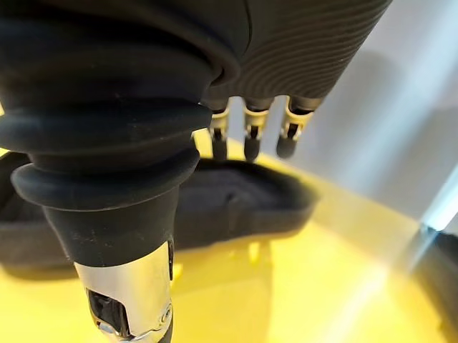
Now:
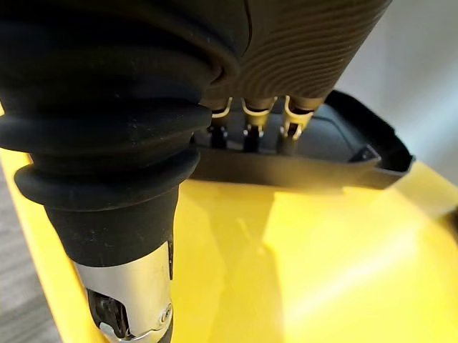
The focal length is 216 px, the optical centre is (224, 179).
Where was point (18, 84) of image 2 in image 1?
on the gripper
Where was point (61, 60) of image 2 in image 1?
on the gripper
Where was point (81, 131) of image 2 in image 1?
on the gripper
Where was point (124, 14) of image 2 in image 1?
on the gripper
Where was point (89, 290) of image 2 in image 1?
on the gripper
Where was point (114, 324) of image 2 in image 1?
on the gripper
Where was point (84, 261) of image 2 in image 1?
on the gripper
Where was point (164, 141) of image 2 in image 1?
on the gripper
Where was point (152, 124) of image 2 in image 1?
on the gripper
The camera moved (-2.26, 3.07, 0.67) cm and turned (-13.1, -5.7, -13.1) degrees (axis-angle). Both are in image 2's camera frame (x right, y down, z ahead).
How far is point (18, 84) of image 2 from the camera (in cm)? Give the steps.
Match in image 1: it moves with the camera, so can't triangulate
Depth ≈ 4.0 cm
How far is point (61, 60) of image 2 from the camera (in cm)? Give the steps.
Match in image 1: it moves with the camera, so can't triangulate
Depth ≈ 3.7 cm
